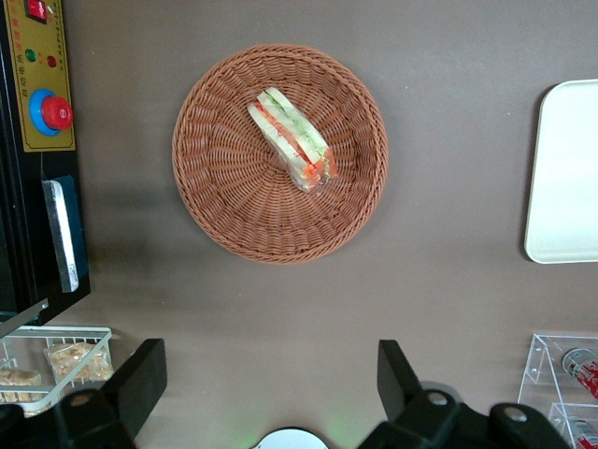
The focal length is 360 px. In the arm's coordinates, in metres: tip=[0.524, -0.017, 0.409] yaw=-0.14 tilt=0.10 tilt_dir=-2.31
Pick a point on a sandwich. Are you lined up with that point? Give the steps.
Sandwich: at (302, 147)
Going straight down, the gripper lands at: (306, 198)
Error right in the image ≈ -0.002 m
Error up in the image ≈ 0.078 m
Image right, in the arm's axes = (cos(yaw), sin(yaw)) = (cos(-0.14), sin(-0.14)) = (0.990, -0.140)
Image up, in the arm's axes = (-sin(yaw), cos(yaw)) = (0.140, 0.990)
Move = error right · image right + error up · image up = -0.002 · (0.990, -0.140) + 0.078 · (0.140, 0.990) = (0.009, 0.077) m
Target = tip + move = (0.524, -0.017) + (0.009, 0.077) = (0.533, 0.060) m
Distance to move = √(0.009² + 0.077²) = 0.078 m
Lined up (within 0.02 m)? 0.078 ≥ 0.02, so no
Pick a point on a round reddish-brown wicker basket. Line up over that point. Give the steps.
Round reddish-brown wicker basket: at (239, 195)
Going straight down, the gripper lands at: (306, 198)
Error right in the image ≈ -0.103 m
Error up in the image ≈ 0.004 m
Image right, in the arm's axes = (cos(yaw), sin(yaw)) = (cos(-0.14), sin(-0.14)) = (0.990, -0.140)
Image up, in the arm's axes = (-sin(yaw), cos(yaw)) = (0.140, 0.990)
Move = error right · image right + error up · image up = -0.103 · (0.990, -0.140) + 0.004 · (0.140, 0.990) = (-0.101, 0.018) m
Target = tip + move = (0.524, -0.017) + (-0.101, 0.018) = (0.423, 0.001) m
Distance to move = √((-0.101)² + 0.018²) = 0.103 m
Lined up already (within 0.02 m)? 0.103 ≥ 0.02, so no
